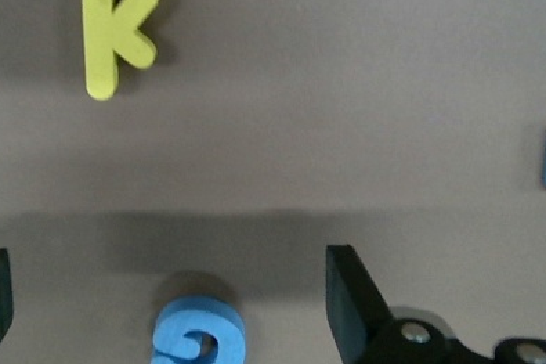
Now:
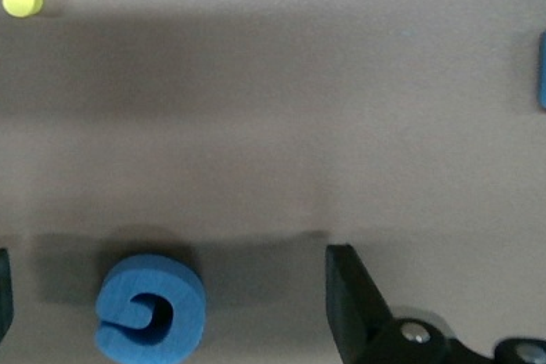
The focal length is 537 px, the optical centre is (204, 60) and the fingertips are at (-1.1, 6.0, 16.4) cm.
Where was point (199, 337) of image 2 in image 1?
out of view
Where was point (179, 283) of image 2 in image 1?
[224, 322]
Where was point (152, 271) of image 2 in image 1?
[202, 312]
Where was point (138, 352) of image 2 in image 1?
out of view
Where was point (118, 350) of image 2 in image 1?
out of view
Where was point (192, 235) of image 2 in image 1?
[236, 281]
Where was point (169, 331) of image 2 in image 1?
[214, 362]
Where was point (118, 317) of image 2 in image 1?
[171, 349]
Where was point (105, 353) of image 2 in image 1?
out of view
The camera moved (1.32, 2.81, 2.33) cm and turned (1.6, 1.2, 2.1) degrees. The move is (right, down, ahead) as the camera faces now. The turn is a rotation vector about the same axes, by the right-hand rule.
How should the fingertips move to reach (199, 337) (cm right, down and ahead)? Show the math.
Same point in image 1: out of view, so can't triangulate
Estimated depth ≈ 15.0 cm
Right of the camera = (x - centre x) * depth / focal length = (199 - 204) * 15.0 / 537 = -0.1 cm
Down from the camera = (y - centre y) * depth / focal length = (337 - 60) * 15.0 / 537 = 7.7 cm
Offset = (right, down, depth) - fingertips = (-0.1, 7.7, 15.0) - (-1.1, 6.0, 16.4) = (1.0, 1.7, -1.4) cm
Between the fingers? maybe
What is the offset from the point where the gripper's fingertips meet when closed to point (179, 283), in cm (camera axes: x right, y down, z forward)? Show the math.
Same point in image 1: (224, 322)
Lens distortion: small
Without the rotation = (224, 322) rotated by (-1.6, -1.2, -2.1) degrees = (223, 340)
Disparity in y = 340 - 283 = 57 px
Pixels from centre = 340 - 60 = 280 px
Depth = (focal length * move down - pixels from centre * move ahead) / disparity = (537 * 2.81 - 280 * 2.33) / 57 = (1508.97 - 652.4) / 57 = 856.57 / 57 = 15.0 cm
Right of the camera = (x - centre x) * depth / focal length = (179 - 204) * 15.0 / 537 = -0.7 cm
Down from the camera = (y - centre y) * depth / focal length = (283 - 60) * 15.0 / 537 = 6.2 cm
Offset = (right, down, depth) - fingertips = (-0.7, 6.2, 15.0) - (-1.1, 6.0, 16.4) = (0.4, 0.2, -1.4) cm
Between the fingers? yes
